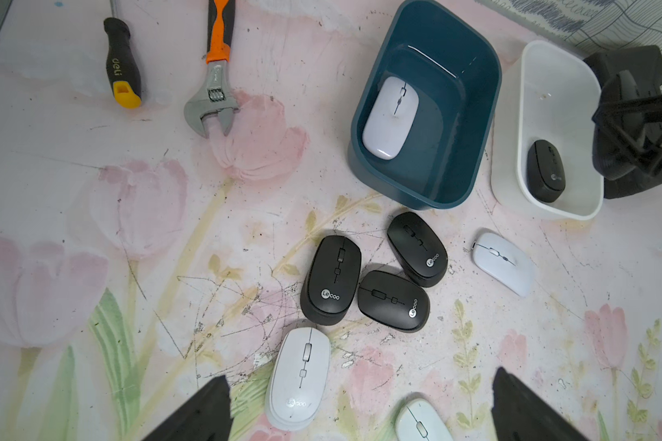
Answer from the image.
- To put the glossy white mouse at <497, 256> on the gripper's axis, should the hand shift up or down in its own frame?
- down
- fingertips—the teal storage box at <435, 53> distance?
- 448 mm
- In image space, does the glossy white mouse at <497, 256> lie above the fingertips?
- yes
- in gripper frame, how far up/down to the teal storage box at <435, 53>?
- up by 133 mm
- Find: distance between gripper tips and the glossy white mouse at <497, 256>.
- 348 mm
